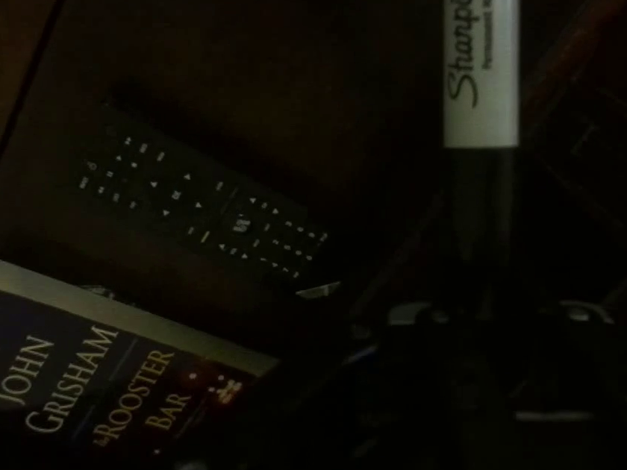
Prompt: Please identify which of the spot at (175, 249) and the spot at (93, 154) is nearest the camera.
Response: The spot at (93, 154)

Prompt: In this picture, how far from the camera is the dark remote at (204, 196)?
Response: About 12.0 inches

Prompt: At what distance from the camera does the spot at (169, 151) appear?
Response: About 11.4 inches

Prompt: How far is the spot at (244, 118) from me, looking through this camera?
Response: About 11.9 inches

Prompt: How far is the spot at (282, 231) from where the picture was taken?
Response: About 12.6 inches

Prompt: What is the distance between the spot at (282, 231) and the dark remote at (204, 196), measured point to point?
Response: About 1.9 inches

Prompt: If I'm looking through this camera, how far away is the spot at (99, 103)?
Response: About 11.6 inches

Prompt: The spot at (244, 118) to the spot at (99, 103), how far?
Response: About 2.8 inches

